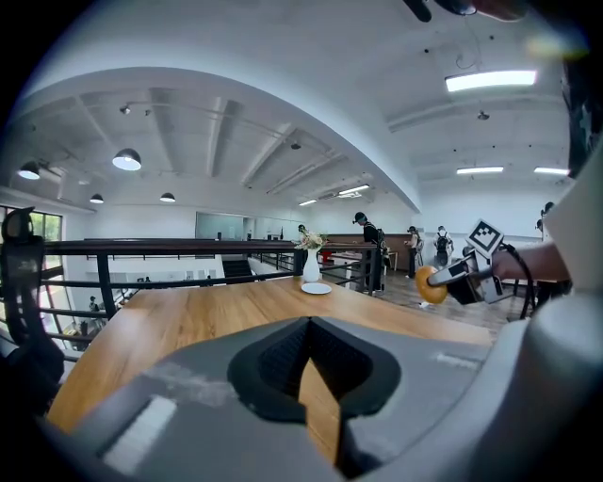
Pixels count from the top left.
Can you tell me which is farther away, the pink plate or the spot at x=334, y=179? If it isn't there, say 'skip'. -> skip
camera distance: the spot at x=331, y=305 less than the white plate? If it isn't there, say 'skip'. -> Yes.
